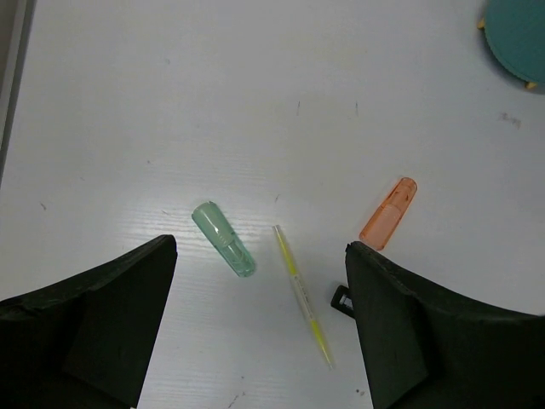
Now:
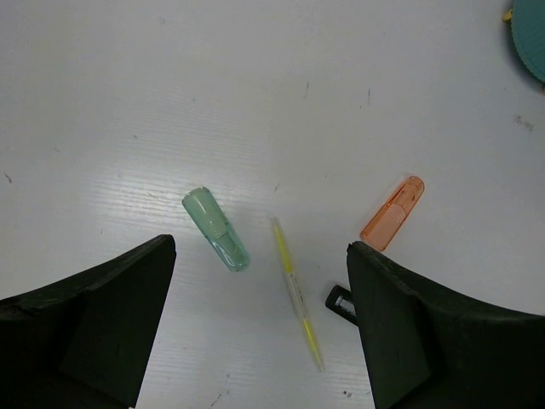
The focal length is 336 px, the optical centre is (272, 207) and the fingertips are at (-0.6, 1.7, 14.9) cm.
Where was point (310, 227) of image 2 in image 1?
[310, 232]
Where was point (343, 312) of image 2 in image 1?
[348, 310]
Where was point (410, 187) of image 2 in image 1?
[403, 187]
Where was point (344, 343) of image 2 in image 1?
[352, 341]
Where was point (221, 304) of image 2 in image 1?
[232, 309]
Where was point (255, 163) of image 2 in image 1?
[256, 177]
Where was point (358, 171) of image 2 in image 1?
[353, 177]
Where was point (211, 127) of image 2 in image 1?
[215, 148]
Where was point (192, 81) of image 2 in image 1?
[196, 110]
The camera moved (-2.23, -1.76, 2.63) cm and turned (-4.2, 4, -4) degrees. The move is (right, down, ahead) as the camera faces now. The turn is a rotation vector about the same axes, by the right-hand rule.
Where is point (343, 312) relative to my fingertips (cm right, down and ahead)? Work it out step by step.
Match in image 1: (348, 310)
Lens distortion: small
Without the rotation = (348, 310) rotated by (4.2, -4, 4) degrees = (316, 287)
Parallax in x = 316 - 343 = -27 px
Pixels from centre = 316 - 272 = 44 px
Depth = (focal length * move right - pixels from centre * move ahead) / parallax = (336 * (-2.23) - 44 * 2.63) / (-27) = (-749.28 - 115.72) / (-27) = -865 / (-27) = 32.0 cm
Right of the camera = (x - centre x) * depth / focal length = (343 - 272) * 32.0 / 336 = 6.8 cm
Down from the camera = (y - centre y) * depth / focal length = (312 - 207) * 32.0 / 336 = 10.0 cm
Offset = (right, down, depth) - fingertips = (6.8, 10.0, 32.0) - (-0.6, 1.7, 14.9) = (7.4, 8.3, 17.1) cm
Would closing now pinch that exact spot? no
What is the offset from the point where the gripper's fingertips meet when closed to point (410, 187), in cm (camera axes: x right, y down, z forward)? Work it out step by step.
Match in image 1: (403, 187)
Lens distortion: small
Without the rotation = (403, 187) rotated by (4.2, -4, 4) degrees = (379, 171)
Parallax in x = 379 - 410 = -31 px
Pixels from centre = 379 - 272 = 107 px
Depth = (focal length * move right - pixels from centre * move ahead) / parallax = (336 * (-2.23) - 107 * 2.63) / (-31) = (-749.28 - 281.41) / (-31) = -1030.69 / (-31) = 33.2 cm
Right of the camera: about 13.8 cm
Down from the camera: about -2.0 cm
Offset = (right, down, depth) - fingertips = (13.8, -2.0, 33.2) - (-0.6, 1.7, 14.9) = (14.4, -3.7, 18.3) cm
Would closing now pinch that exact spot? no
